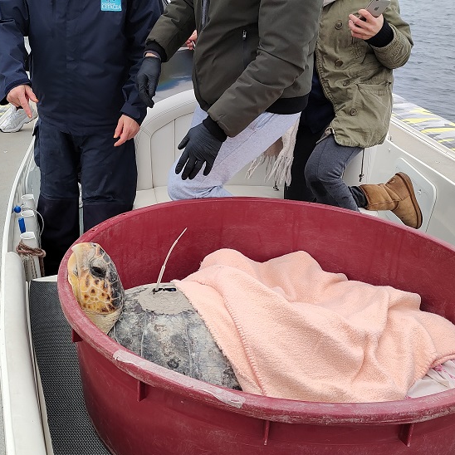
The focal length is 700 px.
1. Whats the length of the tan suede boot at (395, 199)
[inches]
Around 9.0 in.
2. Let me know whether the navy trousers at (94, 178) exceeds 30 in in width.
No.
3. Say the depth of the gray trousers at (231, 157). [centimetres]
Around 202.0 cm.
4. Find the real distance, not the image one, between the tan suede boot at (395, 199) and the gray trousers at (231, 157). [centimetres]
Around 68.7 cm.
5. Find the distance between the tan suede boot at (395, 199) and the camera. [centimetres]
Around 234.7 cm.
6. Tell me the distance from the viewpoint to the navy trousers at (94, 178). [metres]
Around 2.492 m.
